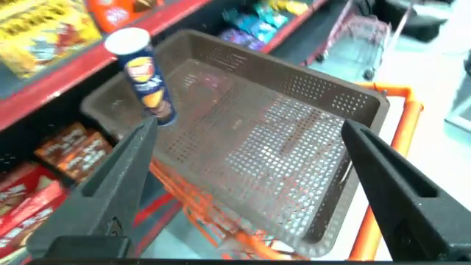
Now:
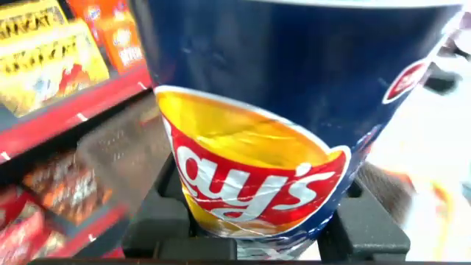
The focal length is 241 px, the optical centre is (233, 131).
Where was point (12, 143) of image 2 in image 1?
[22, 99]
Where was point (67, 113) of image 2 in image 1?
[65, 70]
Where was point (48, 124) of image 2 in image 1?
[50, 81]
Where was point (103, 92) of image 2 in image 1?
[94, 48]
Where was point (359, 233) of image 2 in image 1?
out of view
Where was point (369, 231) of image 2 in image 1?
out of view
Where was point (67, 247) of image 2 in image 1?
hidden
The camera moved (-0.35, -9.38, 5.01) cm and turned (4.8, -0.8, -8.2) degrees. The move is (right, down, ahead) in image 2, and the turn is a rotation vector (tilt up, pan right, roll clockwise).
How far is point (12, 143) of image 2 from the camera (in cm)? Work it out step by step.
Same point in image 1: (22, 99)
Lens distortion: small
Corrected for the turn = (22, 99) rotated by (-4.8, 0.8, 8.2) degrees = (36, 91)
Parallax in y = 91 - 143 = -52 px
Pixels from centre = 91 - 131 = -40 px
Depth = (focal length * move down - pixels from centre * move ahead) / parallax = (241 * (-9.38) - (-40) * 5.01) / (-52) = (-2260.58 - (-200.4)) / (-52) = -2060.18 / (-52) = 39.6 cm
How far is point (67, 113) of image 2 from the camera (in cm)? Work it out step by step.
Same point in image 1: (65, 70)
Lens distortion: small
Corrected for the turn = (65, 70) rotated by (-4.8, 0.8, 8.2) degrees = (82, 69)
Parallax in y = 69 - 113 = -44 px
Pixels from centre = 69 - 131 = -62 px
Depth = (focal length * move down - pixels from centre * move ahead) / parallax = (241 * (-9.38) - (-62) * 5.01) / (-44) = (-2260.58 - (-310.62)) / (-44) = -1949.96 / (-44) = 44.3 cm
